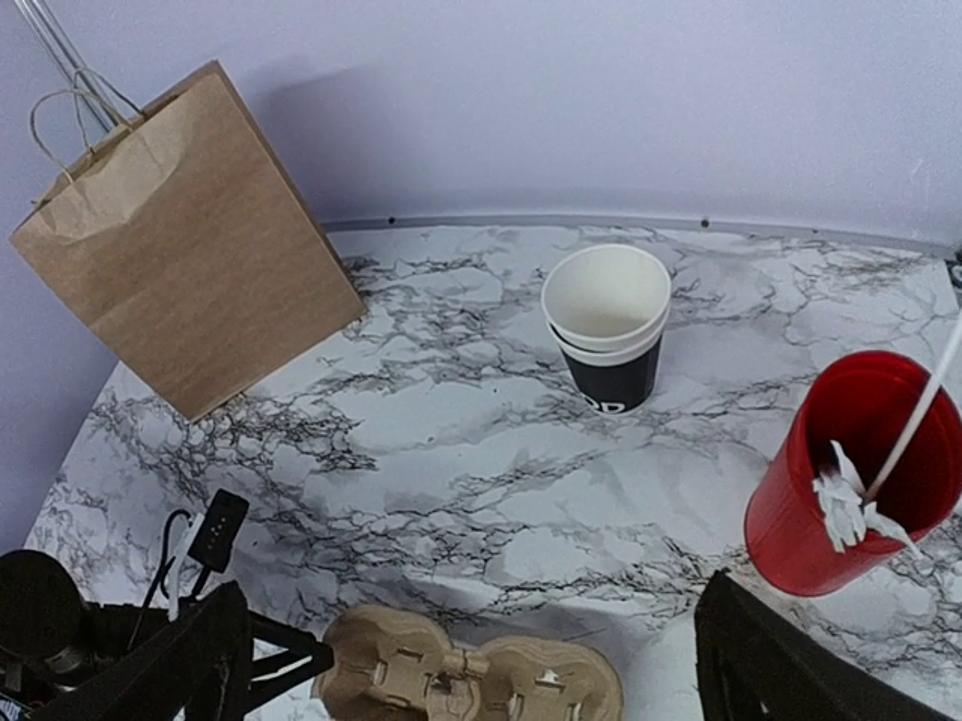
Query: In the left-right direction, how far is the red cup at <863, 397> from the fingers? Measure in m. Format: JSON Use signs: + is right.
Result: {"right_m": 0.235}
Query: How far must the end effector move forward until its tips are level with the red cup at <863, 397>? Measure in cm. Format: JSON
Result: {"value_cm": 14.9}
